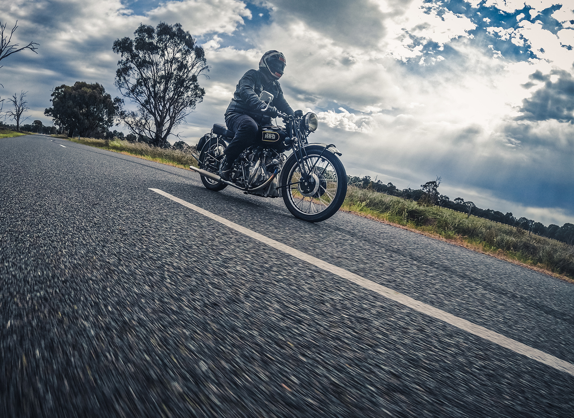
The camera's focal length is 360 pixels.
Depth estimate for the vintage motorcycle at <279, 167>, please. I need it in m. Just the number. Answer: 3.404
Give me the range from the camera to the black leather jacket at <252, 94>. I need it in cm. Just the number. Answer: 353.4
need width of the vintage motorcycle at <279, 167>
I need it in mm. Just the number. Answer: 814
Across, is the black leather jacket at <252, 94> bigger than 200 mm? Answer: Yep
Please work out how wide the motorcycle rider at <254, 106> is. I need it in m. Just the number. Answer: 0.624
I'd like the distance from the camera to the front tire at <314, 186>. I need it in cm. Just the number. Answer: 313.5
